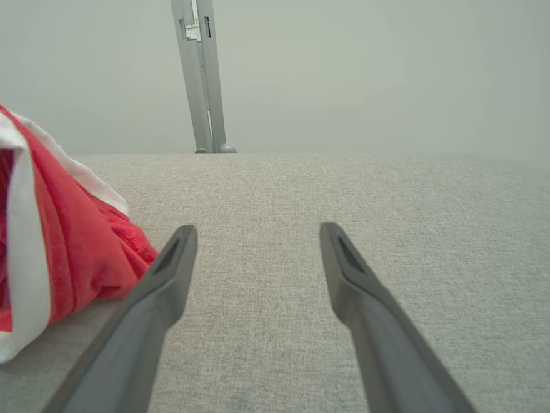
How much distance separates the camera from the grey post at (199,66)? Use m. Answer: 0.624 m
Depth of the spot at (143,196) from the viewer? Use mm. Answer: 304 mm
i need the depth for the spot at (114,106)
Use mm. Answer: 663 mm
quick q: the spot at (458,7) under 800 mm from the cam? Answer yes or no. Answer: yes
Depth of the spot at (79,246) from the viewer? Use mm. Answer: 147 mm
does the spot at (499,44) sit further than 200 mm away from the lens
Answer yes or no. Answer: yes
